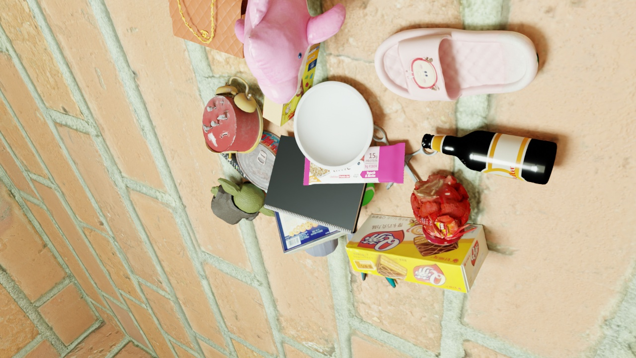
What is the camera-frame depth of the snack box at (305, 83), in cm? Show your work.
Edges: (318, 54), (262, 115)
Actual span across the view ~ 13.9 cm
Span in the image = sqrt((318 - 262)**2 + (115 - 54)**2) = 83 px
Focal length ~ 460 px
Depth = focal length * actual span / span in the image = 460 * 13.9 / 83 = 77.0 cm
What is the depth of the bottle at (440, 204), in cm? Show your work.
Edges: (439, 174), (439, 244)
Actual span across the view ~ 11.5 cm
Span in the image = 244 - 174 = 70 px
Depth = focal length * actual span / span in the image = 460 * 11.5 / 70 = 75.6 cm
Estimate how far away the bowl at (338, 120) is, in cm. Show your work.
Edges: (333, 80), (333, 170)
Actual span across the view ~ 15.4 cm
Span in the image = 170 - 80 = 90 px
Depth = focal length * actual span / span in the image = 460 * 15.4 / 90 = 78.7 cm
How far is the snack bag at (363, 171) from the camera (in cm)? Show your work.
Edges: (304, 165), (404, 162)
Actual span across the view ~ 17.7 cm
Span in the image = sqrt((404 - 304)**2 + (165 - 162)**2) = 100 px
Depth = focal length * actual span / span in the image = 460 * 17.7 / 100 = 81.4 cm
